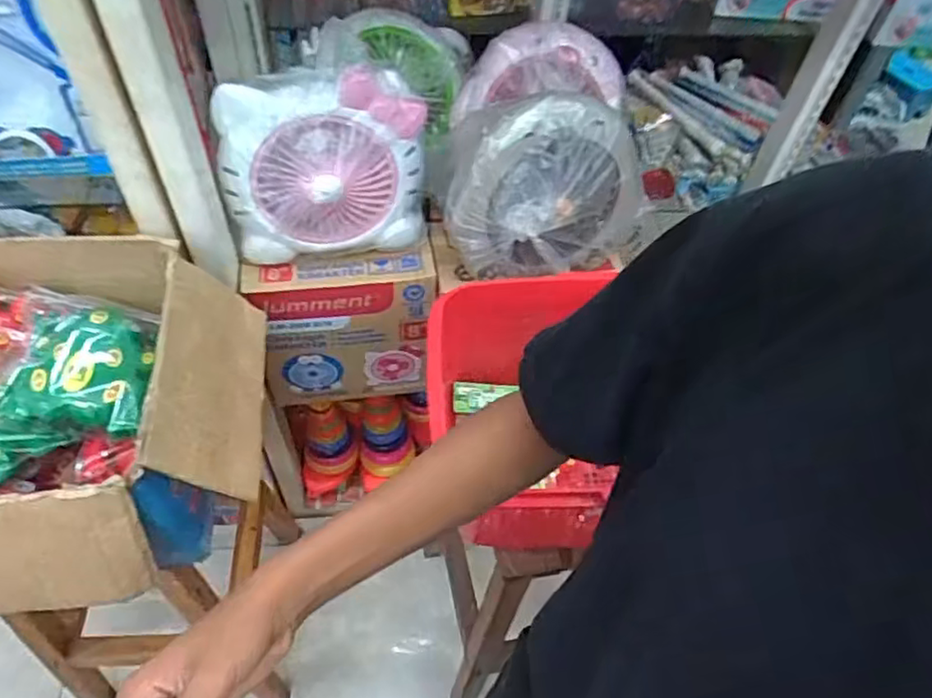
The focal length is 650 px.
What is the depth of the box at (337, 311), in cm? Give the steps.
Opposite edges: (239, 290), (434, 260)
True span ≈ 30.5 cm
Apparent span = √((434 − 239)² + (290 − 260)²) = 197 px
Distance = focal length × true span / apparent span = 650 × 30.5 / 197 = 100.6 cm
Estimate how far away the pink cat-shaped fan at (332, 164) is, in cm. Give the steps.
Opposite edges: (217, 164), (424, 164)
True span ≈ 26.7 cm
Apparent span = 424 − 217 = 207 px
Distance = focal length × true span / apparent span = 650 × 26.7 / 207 = 83.8 cm
